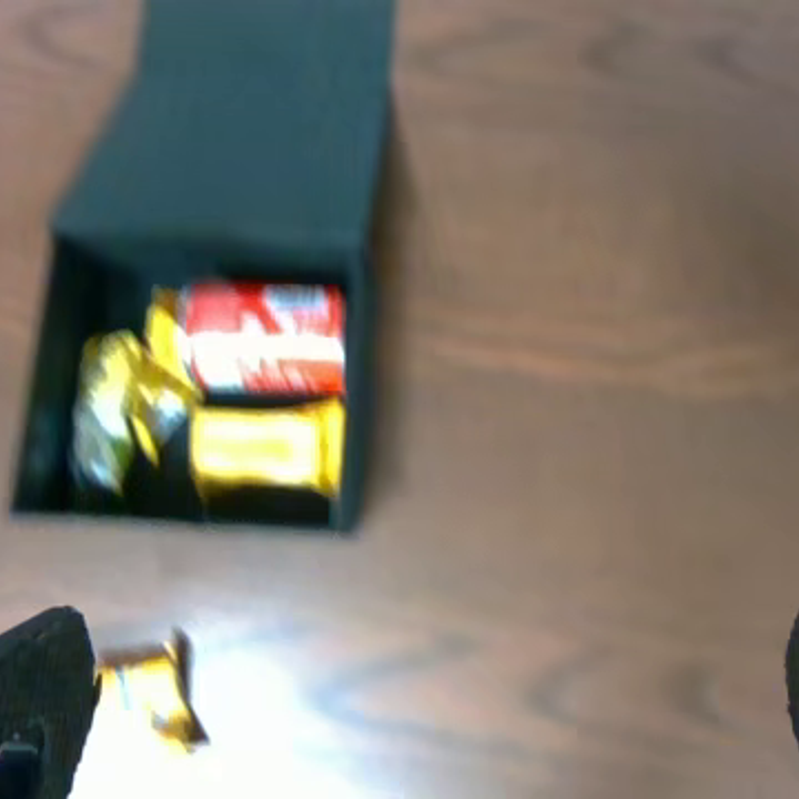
- Should the TCP slide left or right to align with the box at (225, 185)? Format: JSON
- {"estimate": "left"}
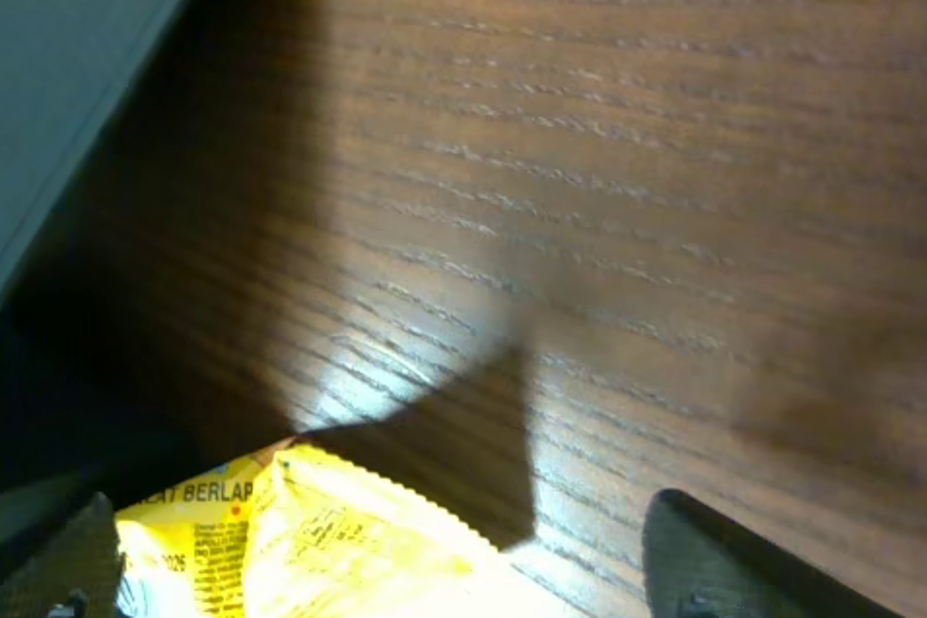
- Should the TCP slide left or right to align with the yellow snack packet? Format: JSON
- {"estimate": "left"}
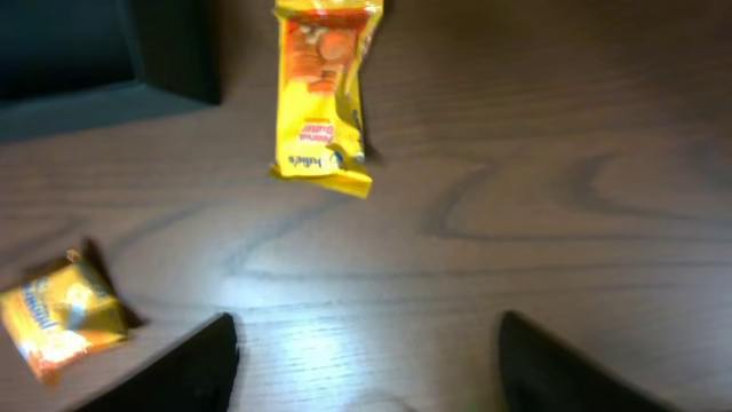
- Should the TCP slide left or right to align with the yellow snack packet at (62, 310)? Format: JSON
- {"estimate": "left"}
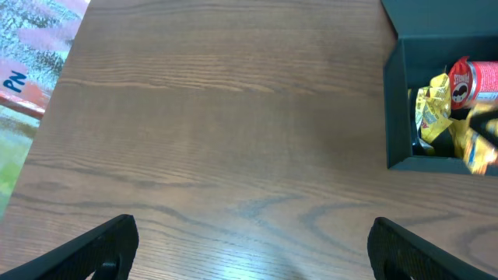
- Should the TCP slide left or right to align with the box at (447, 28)? Format: JSON
- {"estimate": "right"}
